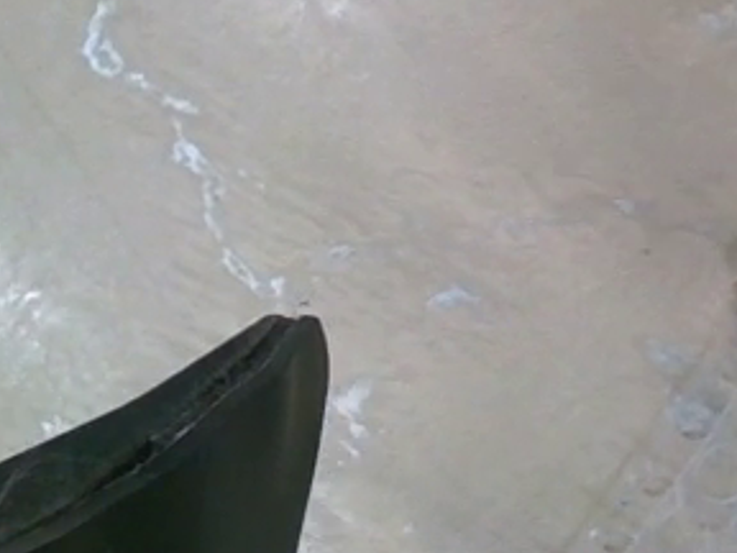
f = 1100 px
(1) farther from camera: the spot at (21, 177) or the spot at (269, 339)?
Solution: The spot at (21, 177).
(2) How far away from the viewer does the spot at (597, 536) sit?
Solution: The spot at (597, 536) sits about 12.0in away.
(3) camera to the spot at (57, 11) distance pls
Solution: Close to 11.1in.
(4) Let me know the depth of the spot at (459, 295).
Solution: That's 11.5in.
(5) For this image, determine the depth of the spot at (648, 11).
Solution: 10.8in or so.
